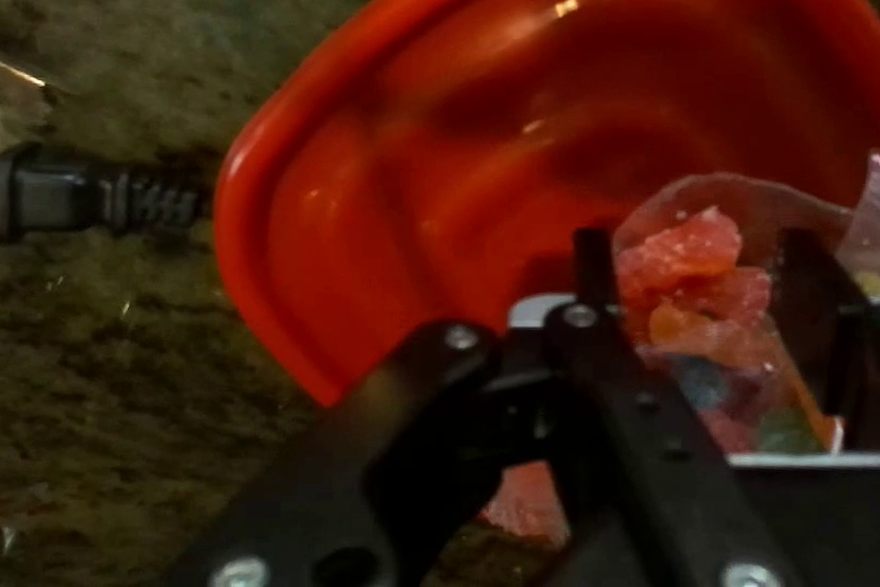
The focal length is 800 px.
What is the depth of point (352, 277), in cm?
18.8
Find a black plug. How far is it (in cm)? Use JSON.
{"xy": [54, 193], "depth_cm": 16.4}
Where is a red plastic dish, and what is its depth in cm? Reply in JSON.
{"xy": [455, 79], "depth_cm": 16.4}
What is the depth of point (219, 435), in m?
0.228
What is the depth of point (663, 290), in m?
0.194
